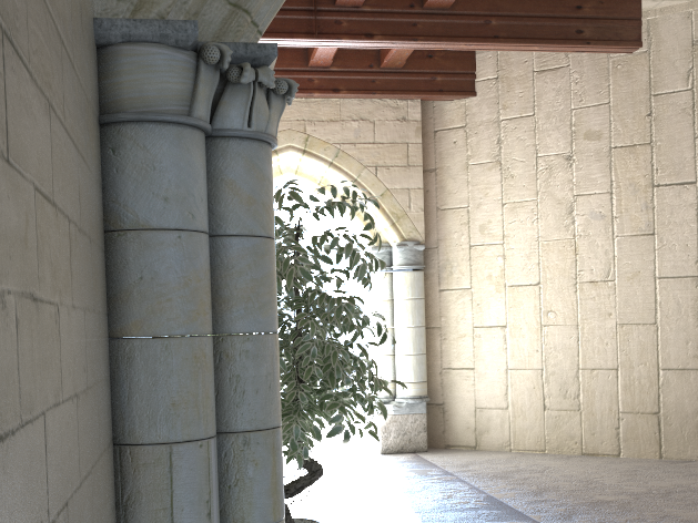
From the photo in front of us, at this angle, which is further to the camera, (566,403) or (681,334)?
(566,403)

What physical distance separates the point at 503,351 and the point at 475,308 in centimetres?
44

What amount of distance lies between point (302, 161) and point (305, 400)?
194 inches

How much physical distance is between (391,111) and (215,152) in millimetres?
6054

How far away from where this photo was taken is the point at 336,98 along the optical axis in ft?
26.8

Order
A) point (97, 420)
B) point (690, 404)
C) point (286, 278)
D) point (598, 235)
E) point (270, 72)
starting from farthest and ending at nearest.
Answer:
point (598, 235) → point (690, 404) → point (286, 278) → point (270, 72) → point (97, 420)

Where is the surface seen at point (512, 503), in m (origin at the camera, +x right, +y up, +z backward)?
(0.96, -1.42, -5.63)

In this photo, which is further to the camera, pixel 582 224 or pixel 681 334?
pixel 582 224

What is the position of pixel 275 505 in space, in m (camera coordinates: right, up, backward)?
(-0.18, -0.59, -2.35)

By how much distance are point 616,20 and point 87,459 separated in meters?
6.08

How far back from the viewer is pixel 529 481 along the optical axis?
6.41 m

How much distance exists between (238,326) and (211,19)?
72cm

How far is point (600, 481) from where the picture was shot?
248 inches

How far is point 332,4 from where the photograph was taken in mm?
6588

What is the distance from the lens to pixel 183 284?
2.16 meters

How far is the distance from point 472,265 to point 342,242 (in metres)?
2.14

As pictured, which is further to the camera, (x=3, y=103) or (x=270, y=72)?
(x=270, y=72)

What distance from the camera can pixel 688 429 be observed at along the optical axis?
23.3ft

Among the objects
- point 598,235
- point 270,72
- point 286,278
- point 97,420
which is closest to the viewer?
point 97,420

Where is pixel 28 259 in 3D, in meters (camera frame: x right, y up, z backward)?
(-0.36, 0.00, -1.13)

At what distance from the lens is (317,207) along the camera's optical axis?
363 centimetres

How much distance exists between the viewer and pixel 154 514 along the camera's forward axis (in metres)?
2.10

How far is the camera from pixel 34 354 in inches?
44.7
